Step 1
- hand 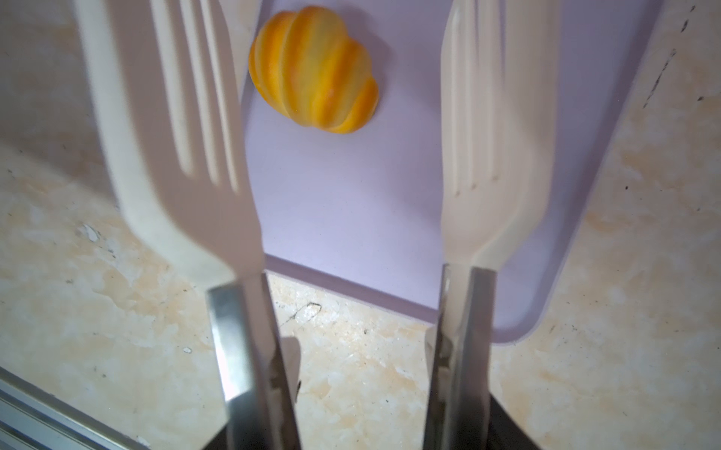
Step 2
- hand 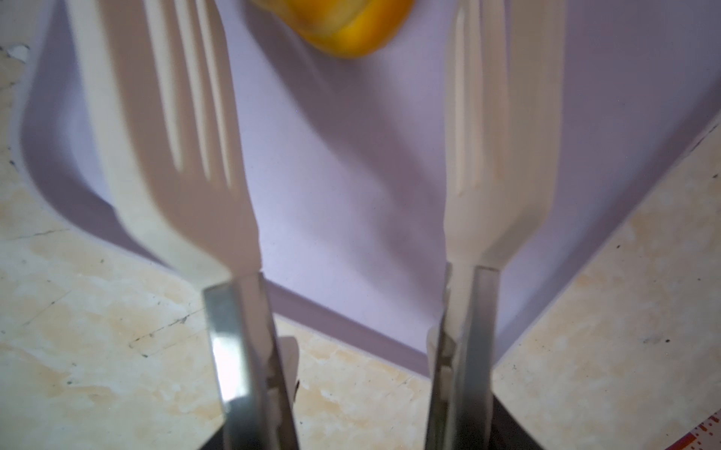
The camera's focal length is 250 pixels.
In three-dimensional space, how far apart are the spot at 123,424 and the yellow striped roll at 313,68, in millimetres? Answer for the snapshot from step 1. 345
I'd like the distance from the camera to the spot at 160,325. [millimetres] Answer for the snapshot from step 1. 226
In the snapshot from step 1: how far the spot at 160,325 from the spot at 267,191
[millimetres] 153
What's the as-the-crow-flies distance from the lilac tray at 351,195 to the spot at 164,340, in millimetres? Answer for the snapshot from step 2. 132
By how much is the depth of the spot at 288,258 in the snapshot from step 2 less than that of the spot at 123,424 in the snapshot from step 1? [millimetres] 105
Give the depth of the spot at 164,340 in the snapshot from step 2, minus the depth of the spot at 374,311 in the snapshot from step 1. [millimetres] -74
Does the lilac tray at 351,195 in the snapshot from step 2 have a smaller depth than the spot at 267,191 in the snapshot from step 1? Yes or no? yes
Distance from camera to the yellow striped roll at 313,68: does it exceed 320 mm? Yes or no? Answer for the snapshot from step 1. no
